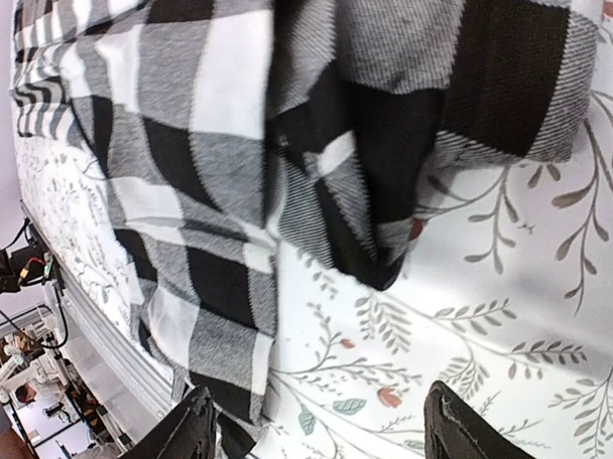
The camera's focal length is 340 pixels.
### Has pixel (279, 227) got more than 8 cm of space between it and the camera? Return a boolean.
True

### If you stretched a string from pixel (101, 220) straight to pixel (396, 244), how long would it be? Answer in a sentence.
Taking depth into account, pixel (101, 220) and pixel (396, 244) are 26.7 cm apart.

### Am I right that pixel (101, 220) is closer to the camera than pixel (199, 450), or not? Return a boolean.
False

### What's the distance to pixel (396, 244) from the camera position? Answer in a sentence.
Seen from the camera, pixel (396, 244) lies at a depth of 9.9 cm.

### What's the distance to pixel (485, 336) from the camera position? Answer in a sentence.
From where the picture was taken, pixel (485, 336) is about 10.4 cm away.

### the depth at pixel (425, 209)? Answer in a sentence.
The distance between the lens and pixel (425, 209) is 10.4 cm.

